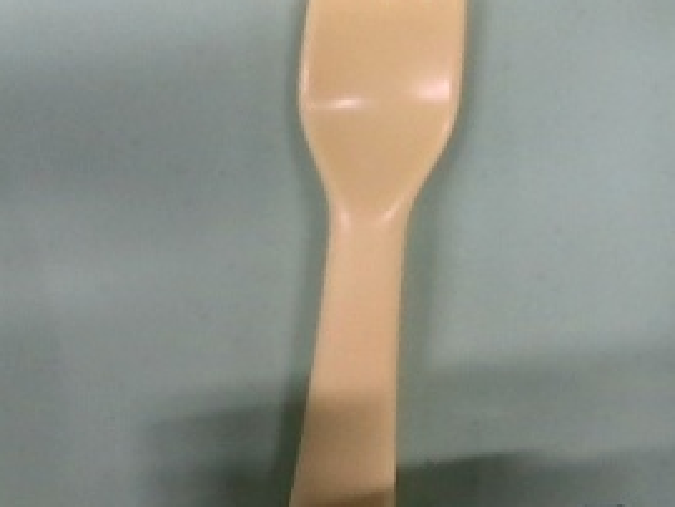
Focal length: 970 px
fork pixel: (367, 297)
